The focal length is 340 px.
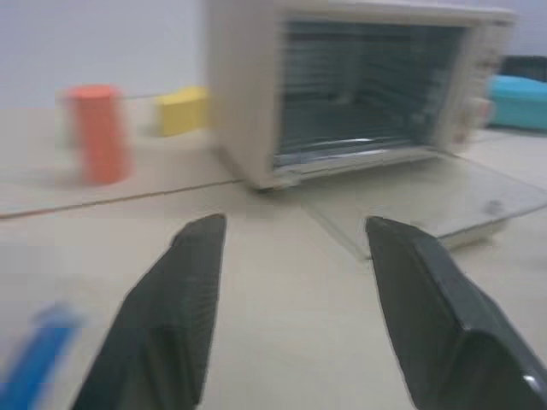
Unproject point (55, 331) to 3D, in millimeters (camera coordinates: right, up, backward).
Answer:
(-121, -70, -185)

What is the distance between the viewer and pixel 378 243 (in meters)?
0.093

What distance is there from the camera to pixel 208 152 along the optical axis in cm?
42.0

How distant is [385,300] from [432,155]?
1.215ft

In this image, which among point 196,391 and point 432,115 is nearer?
point 196,391

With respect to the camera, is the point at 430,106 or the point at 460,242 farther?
the point at 430,106

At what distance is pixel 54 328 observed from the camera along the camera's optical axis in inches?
7.32

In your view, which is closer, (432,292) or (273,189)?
(432,292)

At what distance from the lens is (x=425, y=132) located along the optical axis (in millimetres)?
426

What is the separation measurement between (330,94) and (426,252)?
0.489 m

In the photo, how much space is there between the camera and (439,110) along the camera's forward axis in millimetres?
409

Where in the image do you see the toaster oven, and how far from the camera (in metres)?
(342, 94), 0.526 metres

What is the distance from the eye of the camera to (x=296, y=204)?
1.081 feet

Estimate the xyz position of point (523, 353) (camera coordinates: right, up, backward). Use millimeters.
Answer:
(43, -26, -58)

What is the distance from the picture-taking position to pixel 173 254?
74mm

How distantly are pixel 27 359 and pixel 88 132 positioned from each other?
223mm

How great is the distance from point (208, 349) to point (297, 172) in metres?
0.253

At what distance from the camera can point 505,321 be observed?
6.1 cm
